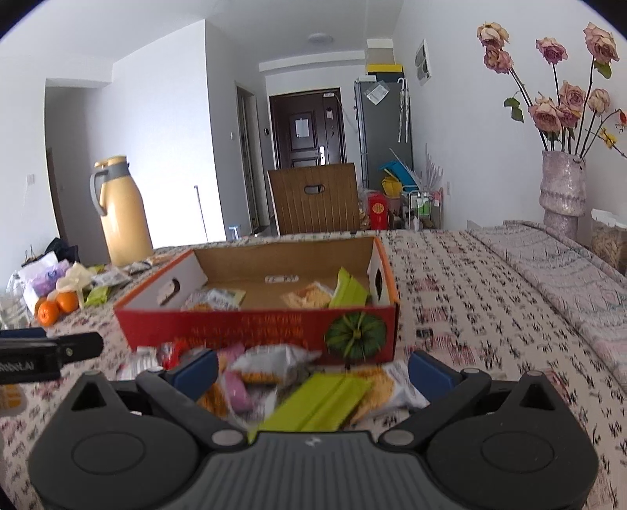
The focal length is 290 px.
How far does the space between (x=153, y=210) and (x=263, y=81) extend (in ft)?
9.450

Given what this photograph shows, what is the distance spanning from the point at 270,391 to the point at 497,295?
1.129 ft

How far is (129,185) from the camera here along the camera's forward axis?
0.644 meters

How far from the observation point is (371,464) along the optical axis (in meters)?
0.048

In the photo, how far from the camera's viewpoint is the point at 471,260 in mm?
498

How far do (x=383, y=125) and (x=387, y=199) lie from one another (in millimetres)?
1099

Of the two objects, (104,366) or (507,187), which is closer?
(104,366)

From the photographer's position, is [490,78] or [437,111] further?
[437,111]

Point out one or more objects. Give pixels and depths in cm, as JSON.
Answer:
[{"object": "red cardboard box", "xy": [251, 326], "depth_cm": 26.9}, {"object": "green packet", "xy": [318, 404], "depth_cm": 19.0}]

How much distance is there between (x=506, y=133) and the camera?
0.859 meters

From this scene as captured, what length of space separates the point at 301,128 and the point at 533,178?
4.256 m

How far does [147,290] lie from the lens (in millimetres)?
357

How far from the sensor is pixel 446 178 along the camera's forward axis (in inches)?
68.75

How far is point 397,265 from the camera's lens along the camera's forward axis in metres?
0.512

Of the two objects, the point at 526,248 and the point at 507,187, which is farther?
the point at 507,187

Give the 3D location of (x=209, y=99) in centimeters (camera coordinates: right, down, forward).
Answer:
(-102.8, -180.9, 232.2)

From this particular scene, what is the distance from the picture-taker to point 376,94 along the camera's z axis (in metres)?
2.504

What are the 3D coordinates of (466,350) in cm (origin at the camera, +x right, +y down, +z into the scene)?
(16.2, 7.2, 27.6)
